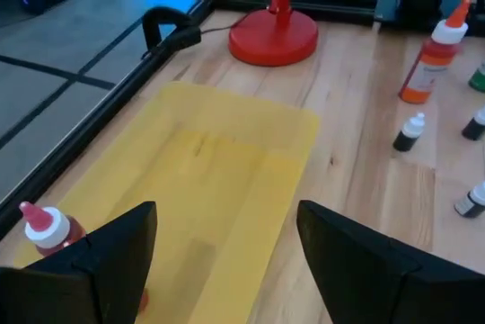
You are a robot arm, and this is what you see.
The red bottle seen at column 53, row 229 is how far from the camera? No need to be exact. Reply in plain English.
The red bottle seen at column 53, row 229 sits about 20 cm away.

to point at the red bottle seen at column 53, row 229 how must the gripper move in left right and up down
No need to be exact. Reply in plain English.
12 cm to the left and 6 cm down, then it's aligned.

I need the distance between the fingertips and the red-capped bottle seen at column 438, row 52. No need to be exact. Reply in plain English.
roughly 37 cm

